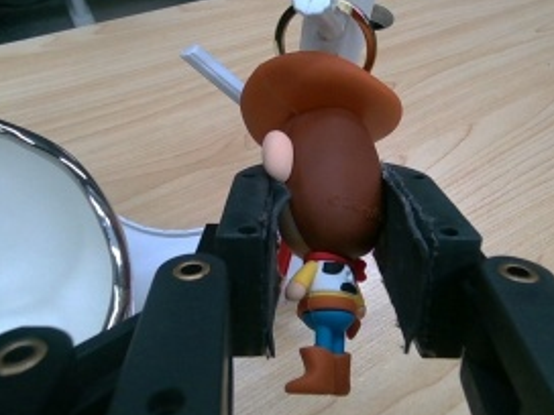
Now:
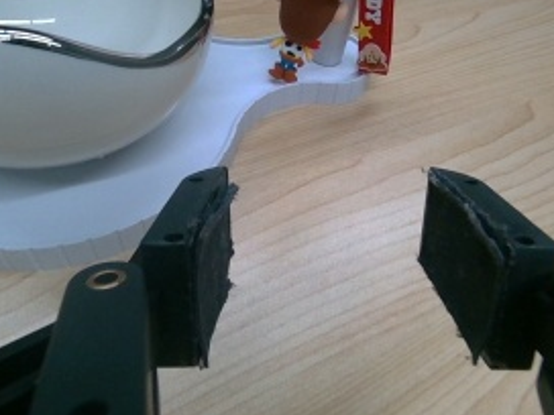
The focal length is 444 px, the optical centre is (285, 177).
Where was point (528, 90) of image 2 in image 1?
[537, 238]
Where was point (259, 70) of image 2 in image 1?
hidden
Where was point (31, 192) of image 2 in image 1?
out of view
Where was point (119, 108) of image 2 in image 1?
out of view
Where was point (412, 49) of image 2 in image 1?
hidden
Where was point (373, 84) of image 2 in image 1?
hidden
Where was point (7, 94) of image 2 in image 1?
out of view
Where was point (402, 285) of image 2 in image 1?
out of view
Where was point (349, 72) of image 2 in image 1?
hidden
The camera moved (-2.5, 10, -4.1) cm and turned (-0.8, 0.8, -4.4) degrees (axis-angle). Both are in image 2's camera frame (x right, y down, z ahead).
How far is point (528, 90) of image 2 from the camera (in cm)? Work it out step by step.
In image 1: (537, 238)
Lens distortion: small
With the camera's turn undone = (537, 238) rotated by (0.8, -0.8, 4.4) degrees = (523, 250)
Shift in y = 250 - 90 = 160 px
Pixels from centre = 250 - 177 = 73 px
Depth = (focal length · move down - pixels from centre · move ahead) / shift = (444 · 10 - 73 · (-4.1)) / 160 = (4440 - (-299.3)) / 160 = 4739.3 / 160 = 29.6 cm
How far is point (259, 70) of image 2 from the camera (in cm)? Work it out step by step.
In image 1: hidden, so can't triangulate
Estimated depth ≈ 24.9 cm
